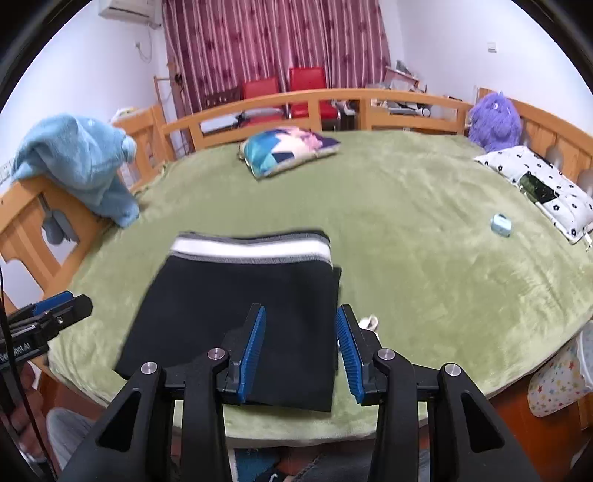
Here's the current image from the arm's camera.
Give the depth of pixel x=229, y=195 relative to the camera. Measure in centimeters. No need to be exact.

Around 67 cm

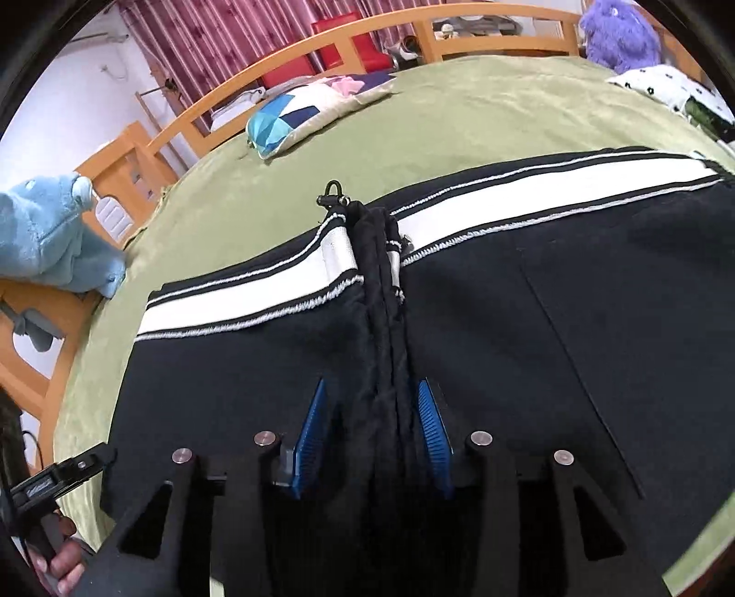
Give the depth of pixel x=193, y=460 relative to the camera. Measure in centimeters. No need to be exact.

Around 6 cm

